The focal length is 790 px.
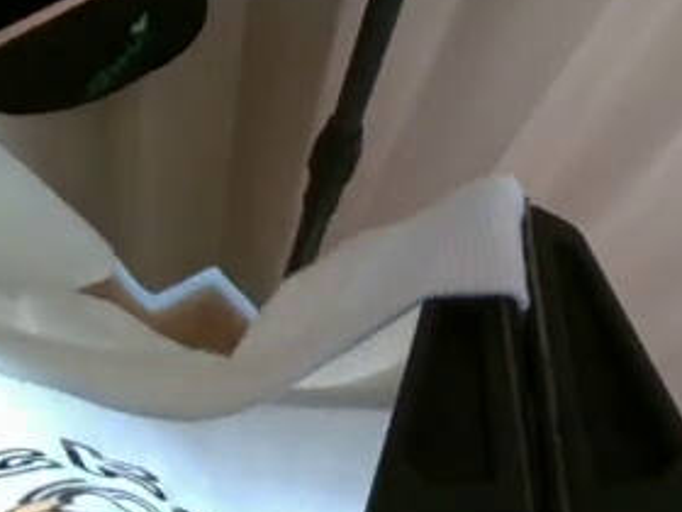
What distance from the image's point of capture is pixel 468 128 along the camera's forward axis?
96.7cm

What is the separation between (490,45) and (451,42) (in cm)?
4.5

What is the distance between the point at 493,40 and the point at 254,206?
482 mm

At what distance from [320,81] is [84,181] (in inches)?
16.76

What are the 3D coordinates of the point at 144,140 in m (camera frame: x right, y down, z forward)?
(-0.254, -0.152, 1.091)

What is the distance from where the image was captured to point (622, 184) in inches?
38.50

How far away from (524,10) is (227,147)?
486 mm

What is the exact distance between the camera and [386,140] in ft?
3.476

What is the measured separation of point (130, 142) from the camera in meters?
1.094

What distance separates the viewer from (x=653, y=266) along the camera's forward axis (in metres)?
1.109

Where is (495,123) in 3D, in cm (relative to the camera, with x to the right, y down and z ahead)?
(18.7, -16.0, 94.5)

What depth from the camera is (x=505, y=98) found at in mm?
910

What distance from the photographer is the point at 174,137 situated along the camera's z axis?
110.5cm

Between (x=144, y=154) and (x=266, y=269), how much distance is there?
0.283 m

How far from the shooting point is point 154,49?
0.775m

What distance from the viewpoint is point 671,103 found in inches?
33.49

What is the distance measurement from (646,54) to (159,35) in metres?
0.490

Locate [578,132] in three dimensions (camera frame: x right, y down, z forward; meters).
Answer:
(0.286, -0.148, 0.929)
